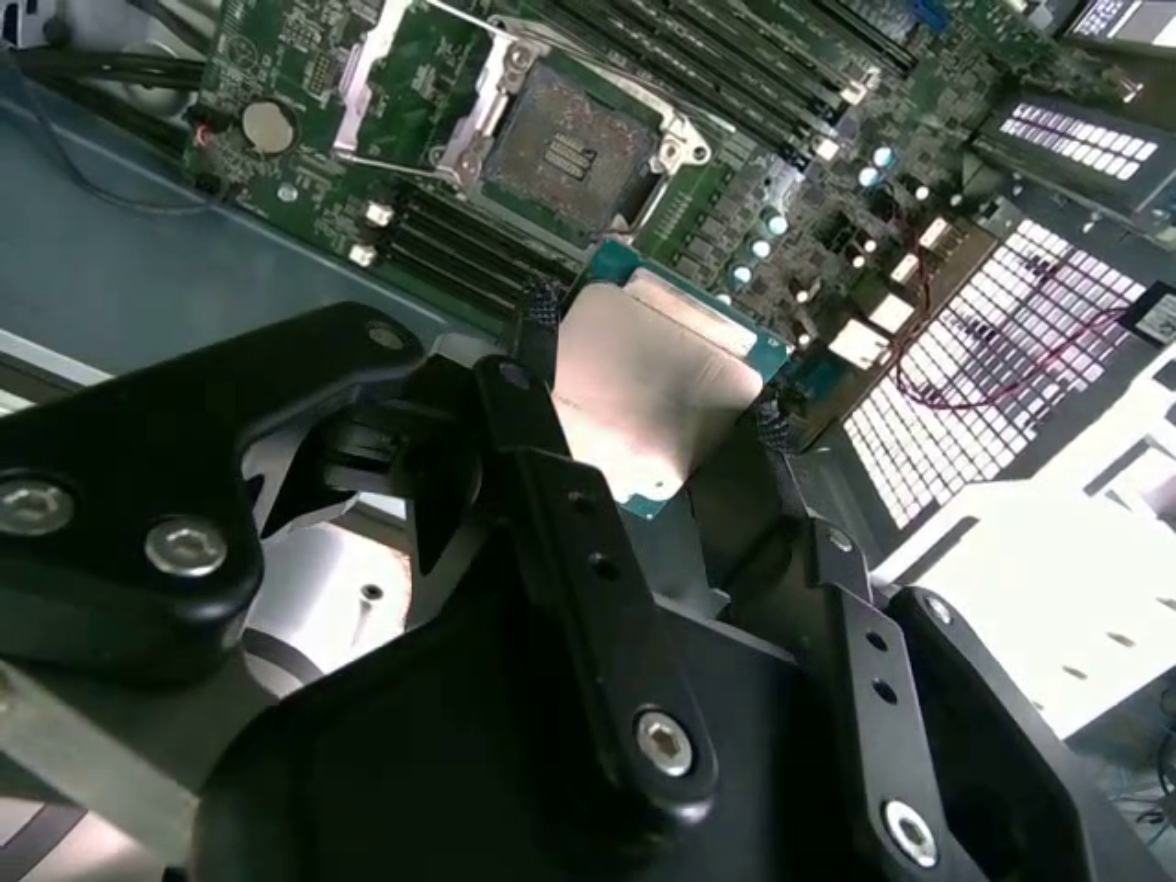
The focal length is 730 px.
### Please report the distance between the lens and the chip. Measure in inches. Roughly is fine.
12 inches

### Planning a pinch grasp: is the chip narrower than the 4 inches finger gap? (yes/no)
Yes

